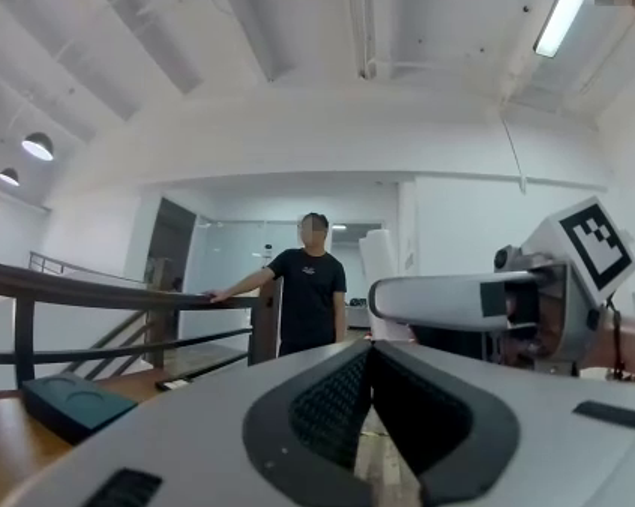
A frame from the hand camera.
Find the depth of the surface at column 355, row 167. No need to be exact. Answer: 78 in
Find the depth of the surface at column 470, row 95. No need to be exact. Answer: 73 in
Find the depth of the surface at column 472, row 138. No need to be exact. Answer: 69 in
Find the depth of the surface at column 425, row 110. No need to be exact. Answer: 76 in
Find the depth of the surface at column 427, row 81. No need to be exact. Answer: 79 in
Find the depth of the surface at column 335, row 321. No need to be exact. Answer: 63 in
